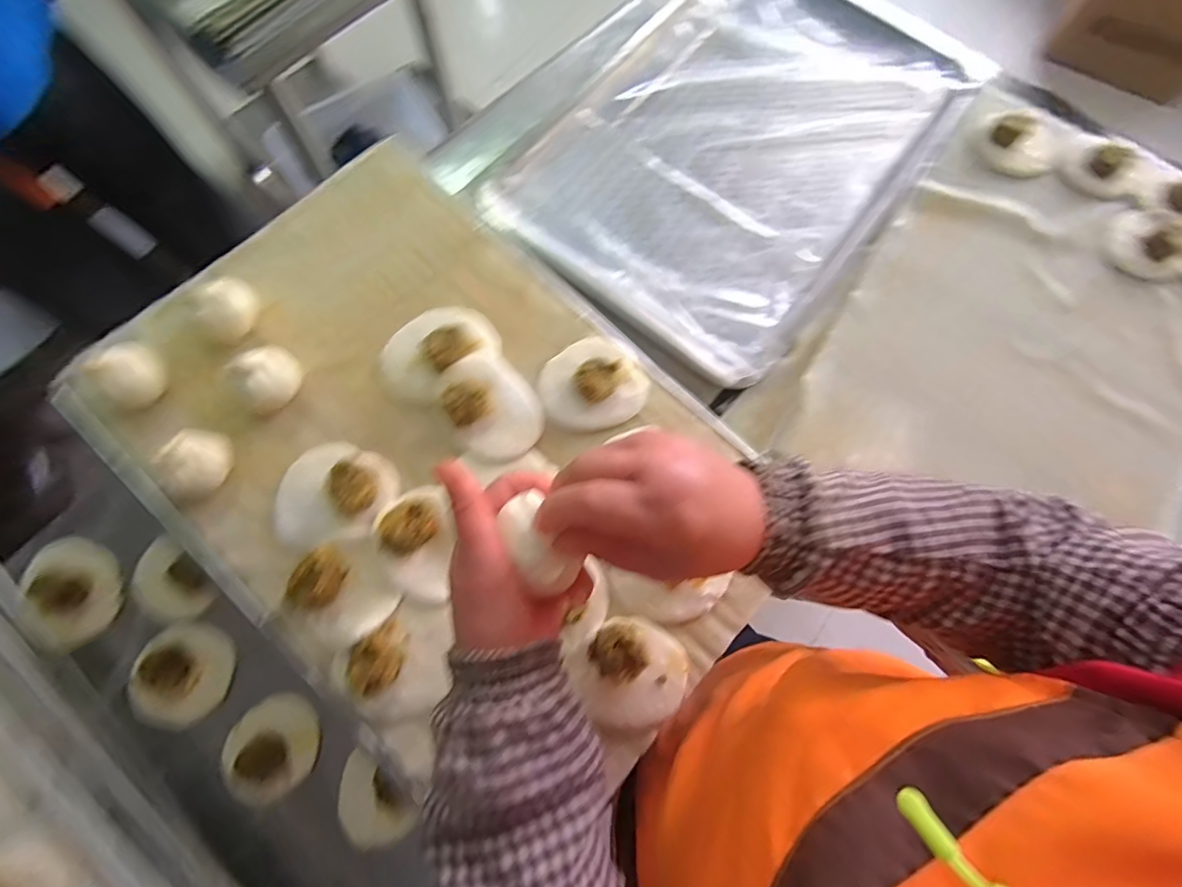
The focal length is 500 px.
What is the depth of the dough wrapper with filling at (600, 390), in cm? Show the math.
Edge pixels: (536, 384), (650, 384)
Physical span ≈ 10.6 cm
Span in pixels = 650 - 536 = 114 px
Distance from the camera = focal length × physical span / span in pixels = 500 × 10.6 / 114 = 46.5 cm
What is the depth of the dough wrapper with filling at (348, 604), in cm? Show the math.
Edge pixels: (291, 625), (374, 564)
Physical span ≈ 8.2 cm
Span in pixels = √((374 - 291)² + (625 - 564)²) = 103 px
Distance from the camera = focal length × physical span / span in pixels = 500 × 8.2 / 103 = 39.8 cm
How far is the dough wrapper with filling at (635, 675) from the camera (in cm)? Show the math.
Edge pixels: (564, 663), (691, 663)
Physical span ≈ 10.1 cm
Span in pixels = 691 - 564 = 127 px
Distance from the camera = focal length × physical span / span in pixels = 500 × 10.1 / 127 = 39.8 cm
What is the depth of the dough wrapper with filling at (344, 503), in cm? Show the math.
Edge pixels: (275, 496), (397, 496)
Physical span ≈ 10.5 cm
Span in pixels = 397 - 275 = 122 px
Distance from the camera = focal length × physical span / span in pixels = 500 × 10.5 / 122 = 43.0 cm
